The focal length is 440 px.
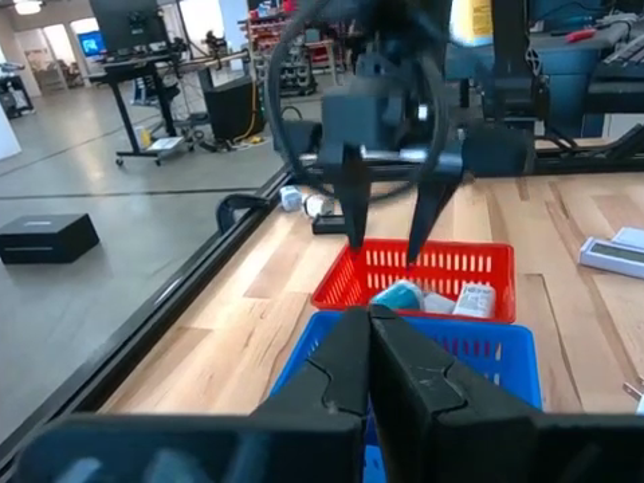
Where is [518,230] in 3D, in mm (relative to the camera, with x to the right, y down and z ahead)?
(233, -14, 512)

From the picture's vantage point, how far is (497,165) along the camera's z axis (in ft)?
0.879

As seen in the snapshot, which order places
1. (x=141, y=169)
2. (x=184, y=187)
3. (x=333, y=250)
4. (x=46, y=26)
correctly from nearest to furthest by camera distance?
(x=333, y=250)
(x=184, y=187)
(x=141, y=169)
(x=46, y=26)

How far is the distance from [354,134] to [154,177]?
3624 mm

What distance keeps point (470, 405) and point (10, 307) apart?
2.560 m

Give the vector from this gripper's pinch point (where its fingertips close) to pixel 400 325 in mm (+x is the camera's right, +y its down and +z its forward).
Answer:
(5, -2, -18)

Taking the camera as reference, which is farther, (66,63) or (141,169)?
(66,63)

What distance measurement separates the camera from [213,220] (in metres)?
2.653

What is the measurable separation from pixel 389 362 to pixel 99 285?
93.51 inches

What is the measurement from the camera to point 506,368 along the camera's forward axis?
0.948 feet

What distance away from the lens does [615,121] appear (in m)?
0.893

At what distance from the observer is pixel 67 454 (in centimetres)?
3.5

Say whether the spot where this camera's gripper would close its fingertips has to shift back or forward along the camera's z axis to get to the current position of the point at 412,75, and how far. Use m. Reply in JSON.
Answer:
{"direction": "forward", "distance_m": 0.163}

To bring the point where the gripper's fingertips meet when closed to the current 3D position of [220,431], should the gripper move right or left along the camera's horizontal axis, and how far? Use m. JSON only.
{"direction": "left", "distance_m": 0.019}

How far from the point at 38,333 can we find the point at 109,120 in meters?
3.644

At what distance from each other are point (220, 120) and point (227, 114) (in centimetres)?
7.6

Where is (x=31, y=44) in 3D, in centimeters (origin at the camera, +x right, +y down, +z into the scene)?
(-309.9, -209.8, 464.1)

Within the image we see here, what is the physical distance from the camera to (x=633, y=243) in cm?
42.7

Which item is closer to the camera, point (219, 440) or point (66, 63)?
point (219, 440)

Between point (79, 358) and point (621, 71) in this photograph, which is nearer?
point (621, 71)

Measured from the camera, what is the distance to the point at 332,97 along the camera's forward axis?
0.269 meters

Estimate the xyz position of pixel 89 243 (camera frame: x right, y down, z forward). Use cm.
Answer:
(-137.8, 1.2, 257.5)

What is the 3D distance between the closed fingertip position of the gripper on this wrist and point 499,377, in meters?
0.232

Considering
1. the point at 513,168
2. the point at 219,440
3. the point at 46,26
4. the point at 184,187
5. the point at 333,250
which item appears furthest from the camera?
the point at 46,26

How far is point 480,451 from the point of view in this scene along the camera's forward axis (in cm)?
4.5

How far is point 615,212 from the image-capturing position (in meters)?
0.517
